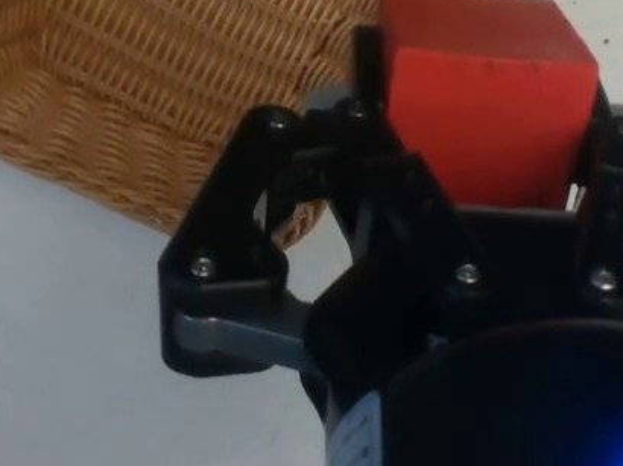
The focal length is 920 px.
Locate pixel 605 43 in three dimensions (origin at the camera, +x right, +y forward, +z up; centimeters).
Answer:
(16.2, 50.2, 10.5)

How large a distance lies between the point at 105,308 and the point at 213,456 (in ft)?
0.431

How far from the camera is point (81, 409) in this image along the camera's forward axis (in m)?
0.592

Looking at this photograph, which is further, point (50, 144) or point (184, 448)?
point (184, 448)

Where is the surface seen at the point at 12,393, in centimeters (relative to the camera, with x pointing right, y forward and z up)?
(-18.2, 58.3, -9.8)

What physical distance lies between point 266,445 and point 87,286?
0.536 ft

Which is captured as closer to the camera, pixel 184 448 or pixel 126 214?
pixel 126 214

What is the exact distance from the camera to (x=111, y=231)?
535 mm

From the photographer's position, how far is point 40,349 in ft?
1.868

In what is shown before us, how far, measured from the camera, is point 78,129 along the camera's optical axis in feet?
1.535

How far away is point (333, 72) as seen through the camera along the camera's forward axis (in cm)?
47.0

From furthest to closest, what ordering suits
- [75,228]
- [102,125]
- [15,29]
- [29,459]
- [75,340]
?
[29,459] > [75,340] > [75,228] > [102,125] > [15,29]

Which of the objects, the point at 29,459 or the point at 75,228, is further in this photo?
the point at 29,459

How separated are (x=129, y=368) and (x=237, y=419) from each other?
7.8cm

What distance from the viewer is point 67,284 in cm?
55.0

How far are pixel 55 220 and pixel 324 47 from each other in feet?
0.599

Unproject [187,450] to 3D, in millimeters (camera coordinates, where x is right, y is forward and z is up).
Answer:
(-80, 614, -141)

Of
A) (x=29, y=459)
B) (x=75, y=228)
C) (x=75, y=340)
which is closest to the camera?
(x=75, y=228)

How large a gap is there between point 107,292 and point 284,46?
0.611ft

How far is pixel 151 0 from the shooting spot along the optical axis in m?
0.459

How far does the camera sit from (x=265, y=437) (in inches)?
24.18

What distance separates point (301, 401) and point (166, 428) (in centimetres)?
8.8

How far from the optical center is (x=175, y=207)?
47.0 cm
